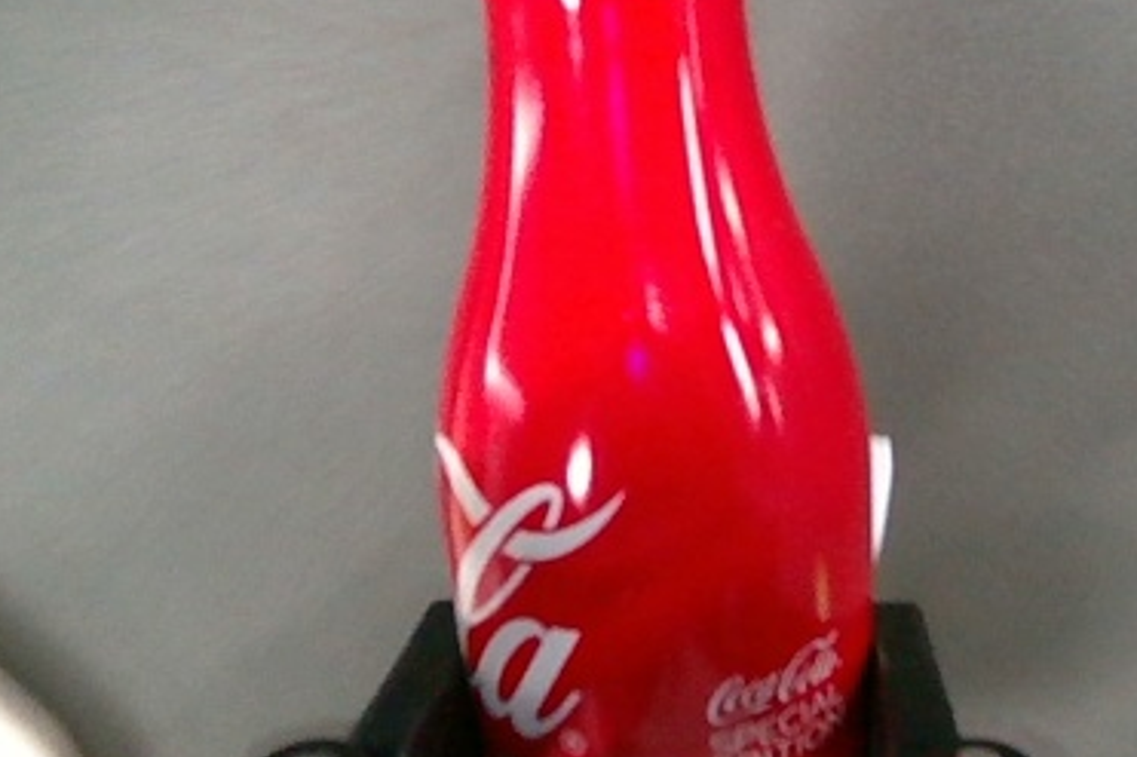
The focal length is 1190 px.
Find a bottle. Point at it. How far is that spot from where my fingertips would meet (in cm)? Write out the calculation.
Where the fingertips would meet: pixel (660, 662), depth: about 15.5 cm
Bottle: pixel (654, 436), depth: about 11.6 cm
Forward = object depth - fingertip depth = 11.6 - 15.5 = -3.9 cm
Right of the fingertips: about 0.2 cm
Down from the fingertips: about -3.6 cm
Total distance = sqrt(forward^2 + right^2 + down^2) = sqrt((-3.9)^2 + 0.2^2 + (-3.6)^2) = 5.3 cm
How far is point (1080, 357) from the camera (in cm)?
21.5
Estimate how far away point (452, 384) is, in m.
0.126
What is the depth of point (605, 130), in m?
0.115
